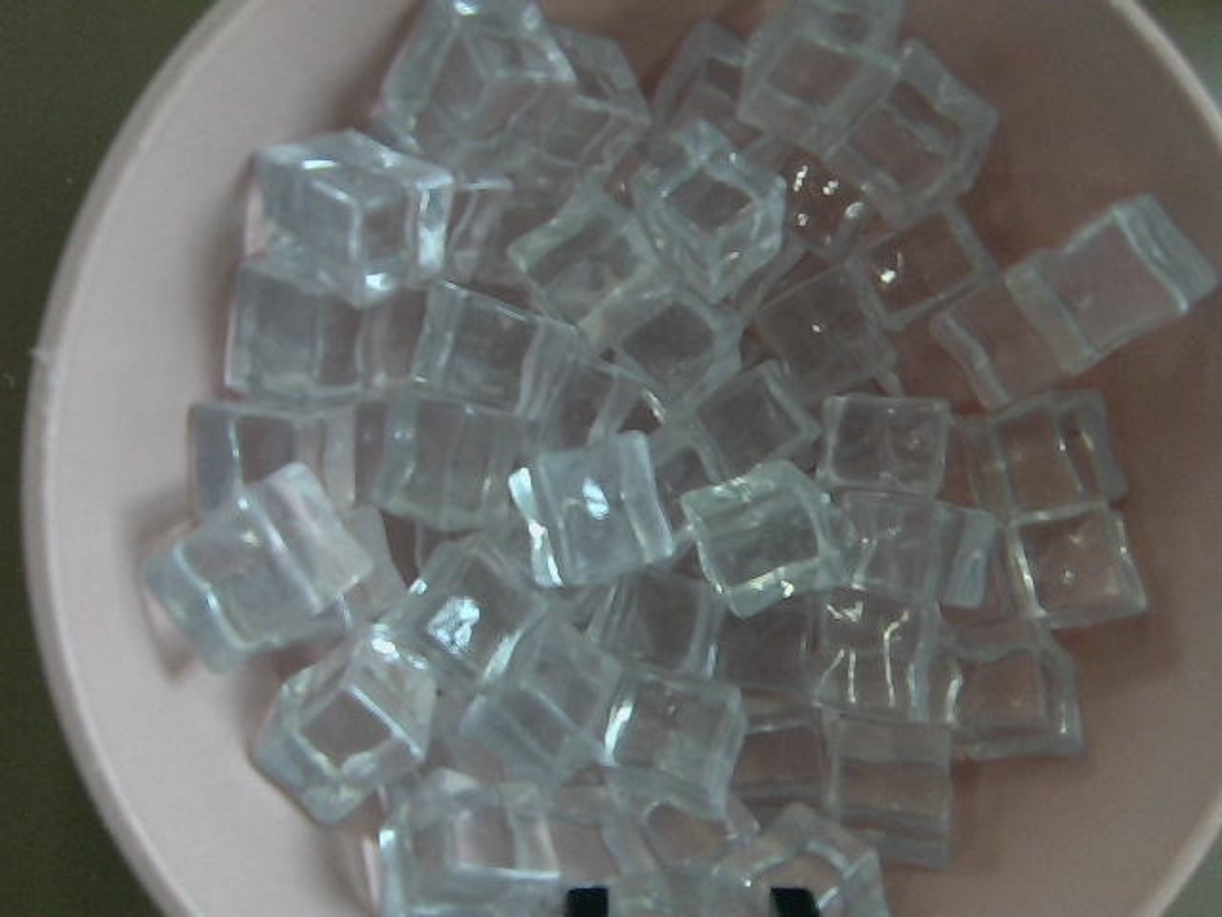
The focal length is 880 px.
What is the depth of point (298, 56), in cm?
13.4
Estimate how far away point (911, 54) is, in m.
0.168
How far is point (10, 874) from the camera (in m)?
0.200
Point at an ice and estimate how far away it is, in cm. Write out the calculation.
Position in the image: (350, 721)
Edge pixels: (308, 667), (388, 781)
Size in pixels = √((388 - 308)² + (781 - 667)²) = 139 px
Physical size ≈ 2.5 cm
Distance = focal length × physical size / size in pixels = 880 × 2.5 / 139 = 15.8 cm
